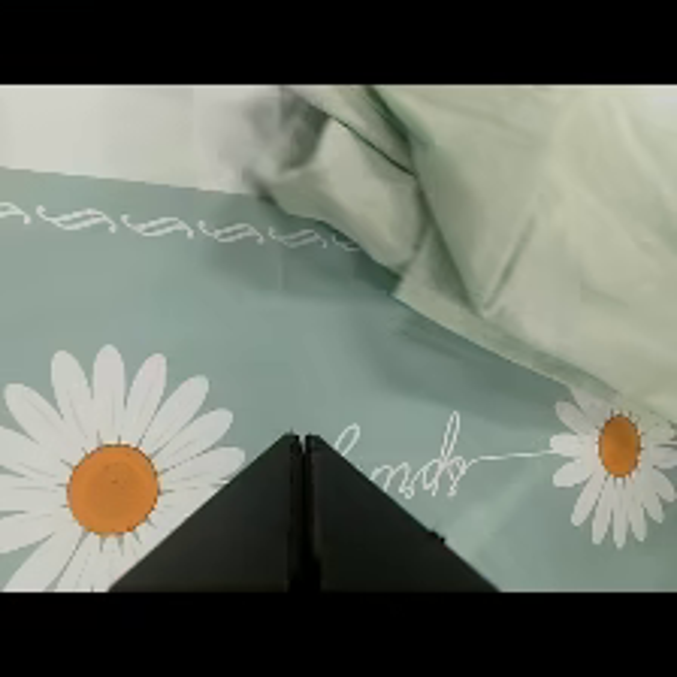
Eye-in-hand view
The spot at (x=191, y=336) and the spot at (x=134, y=476): distance (cm)?
=> ~6.5 cm
camera to the spot at (x=285, y=273) distance pls
Use cm.
=> Approximately 34.9 cm.
Seen from the camera, which is farther off, the spot at (x=451, y=388) or the spot at (x=80, y=472)?
=> Farther: the spot at (x=451, y=388)
Which of the spot at (x=191, y=336) or the spot at (x=602, y=485) is the shorter distance from the camera?
=> The spot at (x=191, y=336), I think.
From this vantage point, how far off is the spot at (x=46, y=312) (cm)?
=> Roughly 29.5 cm.
What's the range from the camera to the spot at (x=134, y=476) (cm)?
=> It's roughly 30.8 cm from the lens.
